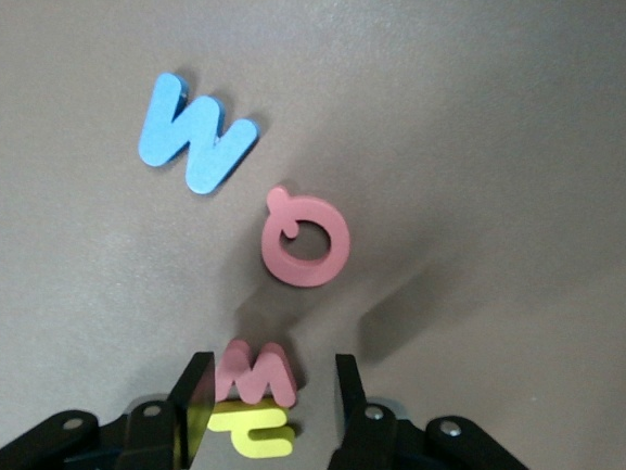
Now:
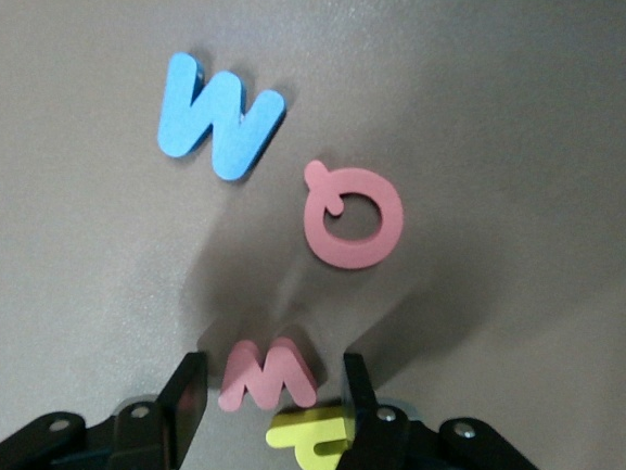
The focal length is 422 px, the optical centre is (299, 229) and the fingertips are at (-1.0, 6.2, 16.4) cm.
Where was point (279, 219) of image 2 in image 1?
[241, 232]
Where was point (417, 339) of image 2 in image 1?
[363, 344]
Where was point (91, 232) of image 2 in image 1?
[70, 220]
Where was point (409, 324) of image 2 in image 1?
[354, 332]
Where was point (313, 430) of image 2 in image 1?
[250, 417]
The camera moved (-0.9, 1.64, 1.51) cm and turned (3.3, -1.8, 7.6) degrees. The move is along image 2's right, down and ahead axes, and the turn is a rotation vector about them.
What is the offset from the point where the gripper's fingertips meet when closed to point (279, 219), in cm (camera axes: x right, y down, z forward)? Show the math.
Match in image 1: (241, 232)
Lens distortion: small
Corrected for the turn = (241, 232) rotated by (-3.3, 1.8, -7.6) degrees = (257, 263)
Parallax in y = 263 − 219 = 44 px
Pixels from centre = 263 − 229 = 34 px
Depth = (focal length × move down − pixels from centre × move ahead) ÷ parallax = (422 × 1.64 − 34 × 1.51) ÷ 44 = (692.08 − 51.34) ÷ 44 = 640.74 ÷ 44 = 14.6 cm
Right of the camera = (x − centre x) × depth ÷ focal length = (279 − 299) × 14.6 ÷ 422 = -0.7 cm
Down from the camera = (y − centre y) × depth ÷ focal length = (219 − 229) × 14.6 ÷ 422 = -0.3 cm
Offset = (right, down, depth) − fingertips = (-0.7, -0.3, 14.6) − (-1.0, 6.2, 16.4) = (0.3, -6.5, -1.8) cm
Would closing now pinch that exact spot? no
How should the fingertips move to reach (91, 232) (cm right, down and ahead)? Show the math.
Match in image 1: (70, 220)
Lens distortion: small
Corrected for the turn = (70, 220) rotated by (-3.3, 1.8, -7.6) degrees = (89, 273)
Parallax in y = 273 − 232 = 41 px
Pixels from centre = 273 − 229 = 44 px
Depth = (focal length × move down − pixels from centre × move ahead) ÷ parallax = (422 × 1.64 − 44 × 1.51) ÷ 41 = (692.08 − 66.44) ÷ 41 = 625.64 ÷ 41 = 15.3 cm
Right of the camera = (x − centre x) × depth ÷ focal length = (91 − 299) × 15.3 ÷ 422 = -7.5 cm
Down from the camera = (y − centre y) × depth ÷ focal length = (232 − 229) × 15.3 ÷ 422 = 0.1 cm
Offset = (right, down, depth) − fingertips = (-7.5, 0.1, 15.3) − (-1.0, 6.2, 16.4) = (-6.5, -6.1, -1.1) cm
Would closing now pinch that exact spot? no
